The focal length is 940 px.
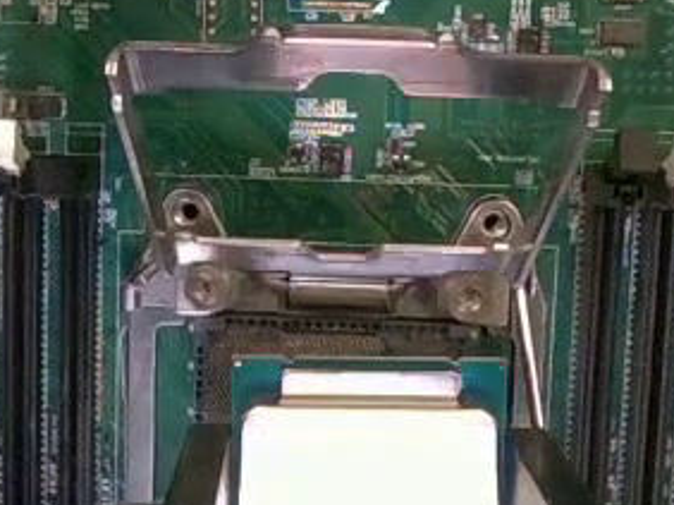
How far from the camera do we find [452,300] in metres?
0.167

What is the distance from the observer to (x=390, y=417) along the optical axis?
0.470 feet

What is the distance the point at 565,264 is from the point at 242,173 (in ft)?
0.197

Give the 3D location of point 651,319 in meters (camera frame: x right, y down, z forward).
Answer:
(0.056, 0.012, 0.171)

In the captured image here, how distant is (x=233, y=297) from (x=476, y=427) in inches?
1.94

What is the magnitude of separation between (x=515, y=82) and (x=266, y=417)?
0.063 meters

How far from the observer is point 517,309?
0.554 ft

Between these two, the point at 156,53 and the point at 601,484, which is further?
the point at 601,484

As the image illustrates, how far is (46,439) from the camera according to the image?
6.87 inches

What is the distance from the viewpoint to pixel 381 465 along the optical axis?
14.2 cm

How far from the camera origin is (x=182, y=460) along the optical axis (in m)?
0.133

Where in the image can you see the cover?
(350, 68)

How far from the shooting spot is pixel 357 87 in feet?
0.548

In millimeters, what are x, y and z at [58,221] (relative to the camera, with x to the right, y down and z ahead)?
(-50, -6, 166)

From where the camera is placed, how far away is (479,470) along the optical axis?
143mm

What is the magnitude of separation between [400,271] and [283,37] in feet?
0.227
